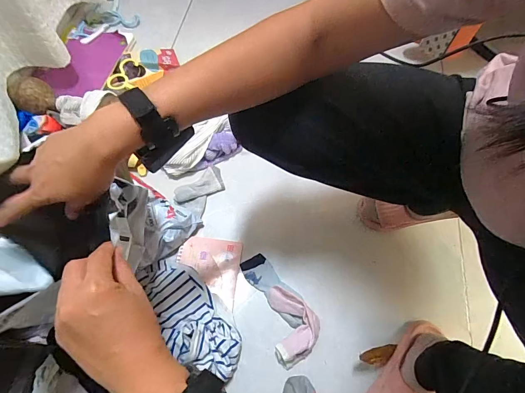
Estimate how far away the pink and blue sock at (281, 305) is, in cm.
62.8
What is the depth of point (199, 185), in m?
0.73
